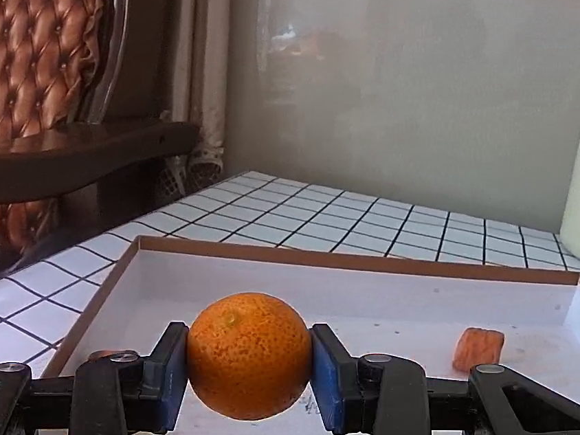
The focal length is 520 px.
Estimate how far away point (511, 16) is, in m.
0.56
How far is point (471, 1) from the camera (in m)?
0.58
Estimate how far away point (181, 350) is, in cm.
12.8
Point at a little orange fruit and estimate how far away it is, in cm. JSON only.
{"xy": [248, 346], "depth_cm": 12.7}
